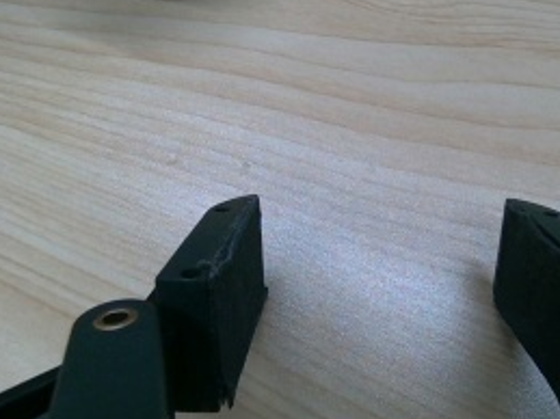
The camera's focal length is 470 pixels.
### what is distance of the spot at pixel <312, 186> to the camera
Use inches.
4.8 inches

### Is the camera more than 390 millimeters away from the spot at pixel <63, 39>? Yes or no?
no

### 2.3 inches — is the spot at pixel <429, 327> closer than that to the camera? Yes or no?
no

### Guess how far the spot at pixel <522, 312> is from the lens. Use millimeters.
80 millimeters

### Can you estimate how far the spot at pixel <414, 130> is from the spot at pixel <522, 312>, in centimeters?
6.3 centimeters

